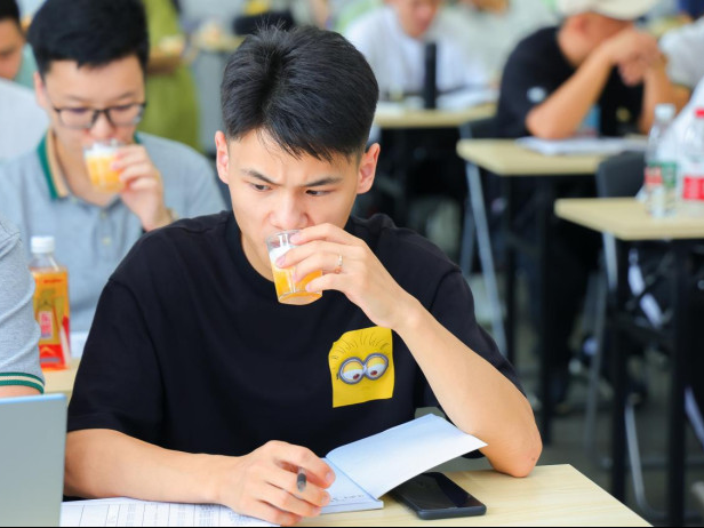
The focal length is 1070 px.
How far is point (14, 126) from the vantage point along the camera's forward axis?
2878mm

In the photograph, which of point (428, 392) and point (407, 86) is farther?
point (407, 86)

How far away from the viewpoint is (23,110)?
2.90m

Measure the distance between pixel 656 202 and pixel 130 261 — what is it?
5.41 feet

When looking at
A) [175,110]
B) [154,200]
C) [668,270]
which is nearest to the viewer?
[154,200]

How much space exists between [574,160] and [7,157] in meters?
1.88

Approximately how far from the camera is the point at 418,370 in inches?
61.8

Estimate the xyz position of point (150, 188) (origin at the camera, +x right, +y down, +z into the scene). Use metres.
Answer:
(-0.42, -0.16, 2.23)

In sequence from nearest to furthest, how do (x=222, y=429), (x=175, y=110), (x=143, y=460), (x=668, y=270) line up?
(x=143, y=460) < (x=222, y=429) < (x=668, y=270) < (x=175, y=110)

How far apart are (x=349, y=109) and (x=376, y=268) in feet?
0.79

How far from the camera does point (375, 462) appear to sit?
1.34 meters

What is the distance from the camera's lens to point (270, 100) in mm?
1430

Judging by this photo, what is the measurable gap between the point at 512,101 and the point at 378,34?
1496 millimetres

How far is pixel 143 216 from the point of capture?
7.35 feet

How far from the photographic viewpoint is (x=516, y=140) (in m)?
4.27

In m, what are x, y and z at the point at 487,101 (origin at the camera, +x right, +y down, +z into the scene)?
(0.68, -0.82, 5.43)

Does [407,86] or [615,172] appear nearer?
[615,172]

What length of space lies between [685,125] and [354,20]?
3.68 metres

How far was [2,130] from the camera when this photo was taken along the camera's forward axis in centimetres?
286

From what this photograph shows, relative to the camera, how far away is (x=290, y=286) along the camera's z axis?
53.1 inches

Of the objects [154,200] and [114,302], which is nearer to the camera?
[114,302]

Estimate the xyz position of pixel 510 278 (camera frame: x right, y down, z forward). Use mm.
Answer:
(568, 51, 3852)

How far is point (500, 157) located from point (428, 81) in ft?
5.43
